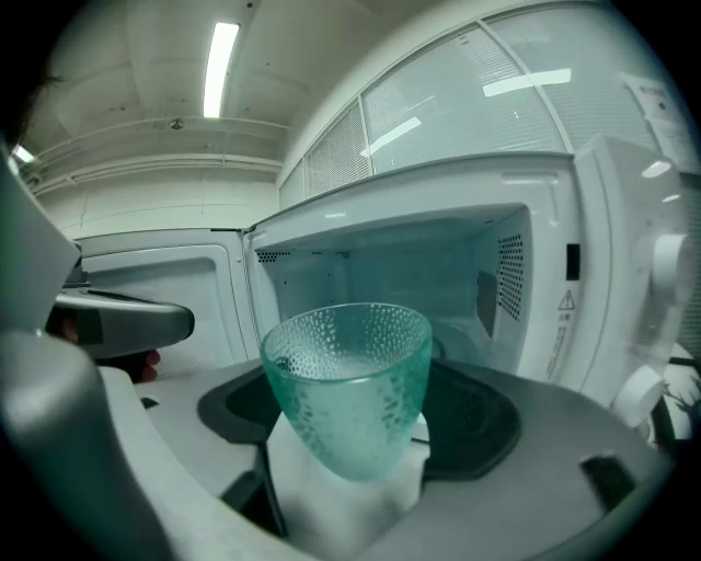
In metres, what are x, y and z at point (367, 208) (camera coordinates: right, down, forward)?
(0.013, -0.053, 0.119)

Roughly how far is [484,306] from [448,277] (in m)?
0.138

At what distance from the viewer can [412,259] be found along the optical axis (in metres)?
0.354

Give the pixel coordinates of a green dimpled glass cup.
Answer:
(347, 385)

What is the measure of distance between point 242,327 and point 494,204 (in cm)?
28.7

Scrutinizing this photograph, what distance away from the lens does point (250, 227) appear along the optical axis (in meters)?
0.201

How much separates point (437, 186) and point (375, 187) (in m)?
0.044

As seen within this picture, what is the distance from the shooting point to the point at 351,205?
0.125m

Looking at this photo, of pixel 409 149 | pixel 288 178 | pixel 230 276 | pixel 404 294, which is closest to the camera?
pixel 230 276

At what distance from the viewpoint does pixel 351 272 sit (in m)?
0.432

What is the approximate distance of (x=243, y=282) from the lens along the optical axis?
200 millimetres

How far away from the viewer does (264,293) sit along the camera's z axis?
0.221 metres

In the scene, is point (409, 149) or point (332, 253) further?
point (409, 149)

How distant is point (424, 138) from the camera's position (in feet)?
2.332

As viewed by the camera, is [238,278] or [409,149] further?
[409,149]

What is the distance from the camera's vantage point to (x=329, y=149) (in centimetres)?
139.5

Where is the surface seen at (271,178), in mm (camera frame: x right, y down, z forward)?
(-1497, -1888, 2651)

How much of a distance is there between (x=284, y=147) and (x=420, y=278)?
3.197 meters
